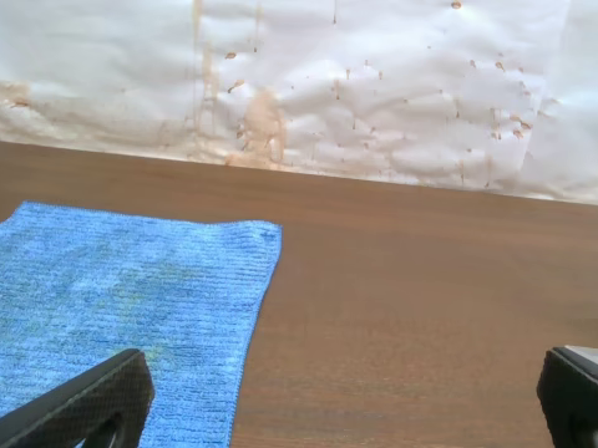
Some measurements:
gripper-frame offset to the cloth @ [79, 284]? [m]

left: 0.238 / down: 0.128 / forward: 0.204

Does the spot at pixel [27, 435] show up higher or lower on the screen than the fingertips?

lower

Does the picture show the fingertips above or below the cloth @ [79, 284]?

below

